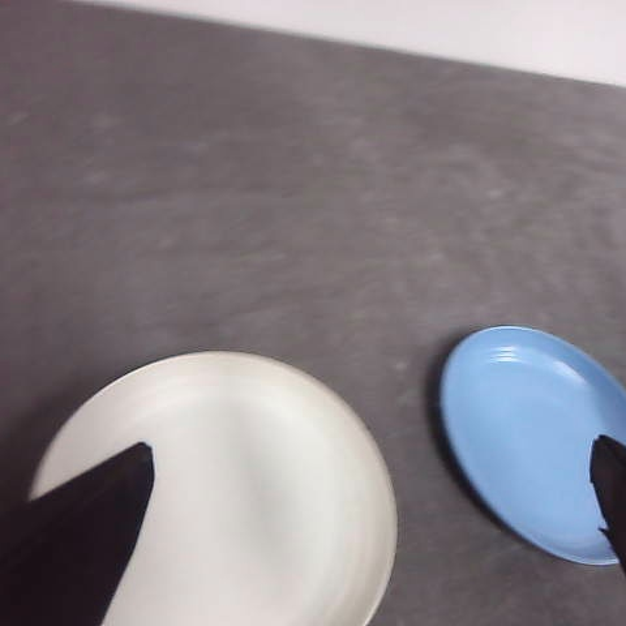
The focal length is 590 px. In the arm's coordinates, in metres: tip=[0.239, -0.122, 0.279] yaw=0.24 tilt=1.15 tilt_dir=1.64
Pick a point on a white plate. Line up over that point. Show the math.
White plate: pixel (236, 484)
Spot straight below the gripper: below the picture
Gap right in the picture ≈ -0.002 m
Gap up in the picture ≈ 0.117 m
Picture right, in the arm's axes = (cos(yaw), sin(yaw)) = (cos(0.24), sin(0.24)) = (0.971, 0.238)
Picture up, in the arm's axes = (-sin(yaw), cos(yaw)) = (-0.238, 0.971)
Move = gap right × picture right + gap up × picture up = -0.002 × (0.971, 0.238) + 0.117 × (-0.238, 0.971) = (-0.030, 0.113) m
Target = tip + move = (0.239, -0.122) + (-0.030, 0.113) = (0.209, -0.009) m
Distance to move = √((-0.030)² + 0.113²) = 0.117 m
Lined up before the move (within 0.02 m)? 0.117 ≥ 0.02, so no
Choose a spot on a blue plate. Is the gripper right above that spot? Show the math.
Blue plate: pixel (541, 437)
Spot straight below the gripper: below the picture
Gap right in the picture ≈ 0.235 m
Gap up in the picture ≈ 0.199 m
Picture right, in the arm's axes = (cos(yaw), sin(yaw)) = (cos(0.24), sin(0.24)) = (0.971, 0.238)
Picture up, in the arm's axes = (-sin(yaw), cos(yaw)) = (-0.238, 0.971)
Move = gap right × picture right + gap up × picture up = 0.235 × (0.971, 0.238) + 0.199 × (-0.238, 0.971) = (0.181, 0.249) m
Target = tip + move = (0.239, -0.122) + (0.181, 0.249) = (0.420, 0.127) m
Distance to move = √(0.181² + 0.249²) = 0.308 m
Lined up (within 0.02 m)? 0.308 ≥ 0.02, so no
